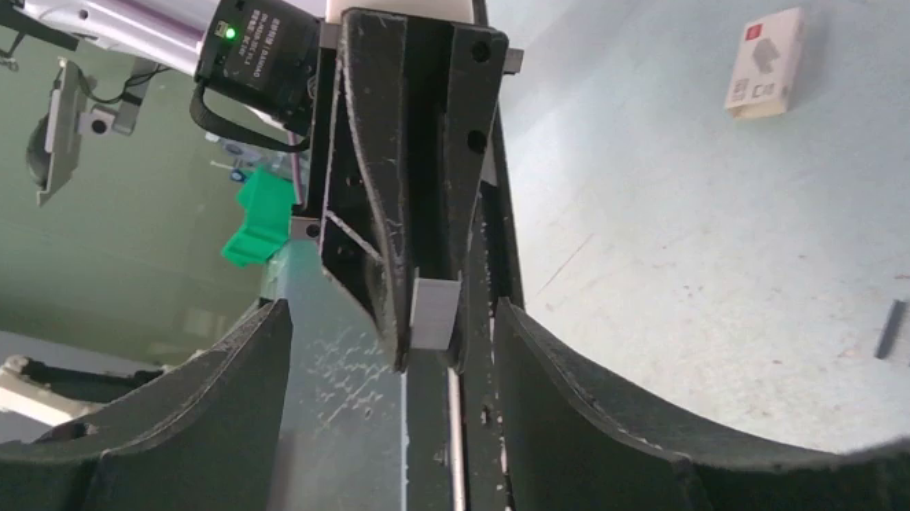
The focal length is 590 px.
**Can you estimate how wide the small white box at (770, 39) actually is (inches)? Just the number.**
1.2

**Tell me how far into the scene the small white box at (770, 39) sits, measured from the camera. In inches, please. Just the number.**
12.6

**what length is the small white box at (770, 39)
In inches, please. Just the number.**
2.3

